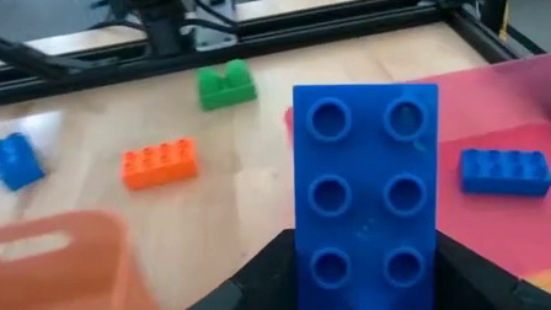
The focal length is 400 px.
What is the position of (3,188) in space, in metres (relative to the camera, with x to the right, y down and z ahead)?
(-0.258, 0.033, 0.406)

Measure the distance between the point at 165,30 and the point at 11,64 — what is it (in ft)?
0.602

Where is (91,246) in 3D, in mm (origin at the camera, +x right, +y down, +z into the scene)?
(-110, 56, 250)

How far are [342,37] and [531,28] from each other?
2.115 m

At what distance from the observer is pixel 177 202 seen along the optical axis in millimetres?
352

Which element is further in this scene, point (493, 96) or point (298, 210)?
point (493, 96)

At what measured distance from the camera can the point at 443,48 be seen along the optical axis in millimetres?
463

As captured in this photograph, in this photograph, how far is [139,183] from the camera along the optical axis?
1.204 ft

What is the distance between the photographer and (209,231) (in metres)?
0.321

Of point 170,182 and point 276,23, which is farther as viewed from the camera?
point 276,23

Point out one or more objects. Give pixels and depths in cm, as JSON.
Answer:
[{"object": "blue studded block", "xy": [365, 217], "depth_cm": 8.4}]

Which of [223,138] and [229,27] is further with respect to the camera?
[229,27]

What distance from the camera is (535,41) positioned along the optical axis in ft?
6.473

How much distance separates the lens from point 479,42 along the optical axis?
17.53 inches

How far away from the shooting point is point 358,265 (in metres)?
0.085

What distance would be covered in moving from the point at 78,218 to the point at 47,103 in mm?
333

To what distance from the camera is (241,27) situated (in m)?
0.542
